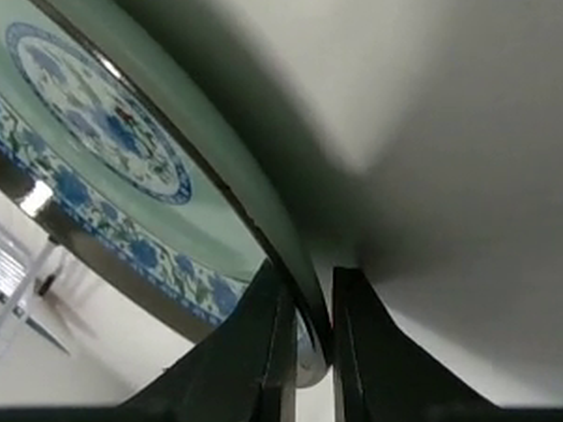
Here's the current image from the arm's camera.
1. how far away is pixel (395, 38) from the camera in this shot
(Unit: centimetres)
approx. 8.6 centimetres
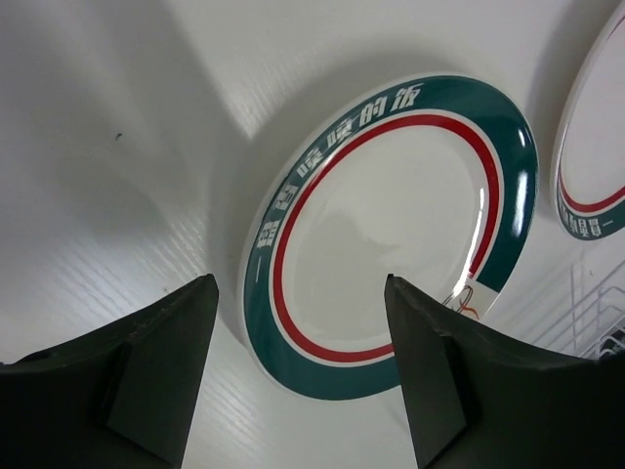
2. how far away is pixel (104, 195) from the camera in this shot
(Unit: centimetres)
approx. 14.6 centimetres
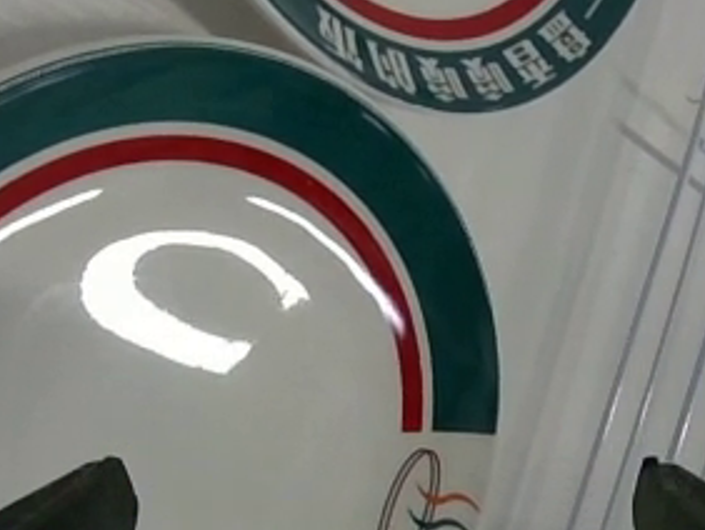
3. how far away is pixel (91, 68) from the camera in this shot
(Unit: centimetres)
approx. 20.1 centimetres
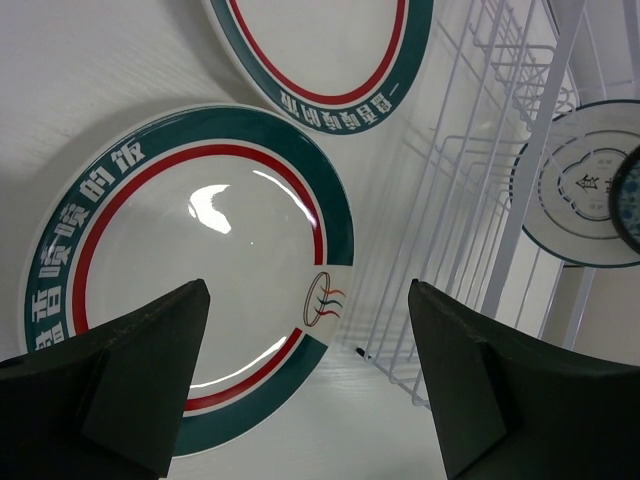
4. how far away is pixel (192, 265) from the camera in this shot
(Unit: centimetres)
approx. 21.9 centimetres
